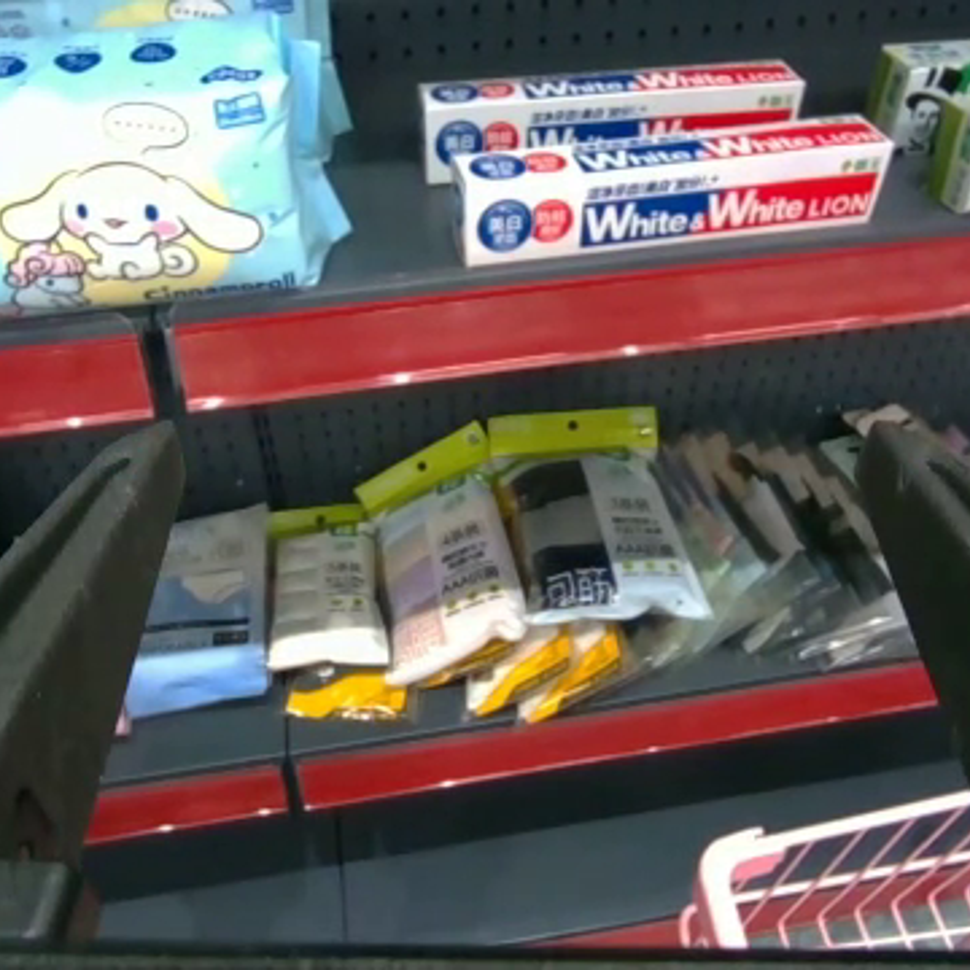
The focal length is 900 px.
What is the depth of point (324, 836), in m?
0.972
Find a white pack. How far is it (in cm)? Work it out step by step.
Pixel: (607, 106)
Endpoints: (424, 133), (798, 107)
Apparent size = √((798 − 424)² + (133 − 107)²) = 375 px
Real size ≈ 20.4 cm
Depth = focal length × real size / apparent size = 900 × 20.4 / 375 = 49.0 cm
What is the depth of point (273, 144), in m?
0.361
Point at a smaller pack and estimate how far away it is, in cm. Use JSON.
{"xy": [607, 569], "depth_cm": 67.5}
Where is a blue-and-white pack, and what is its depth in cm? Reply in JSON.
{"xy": [47, 173], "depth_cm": 35.3}
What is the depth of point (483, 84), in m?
0.479
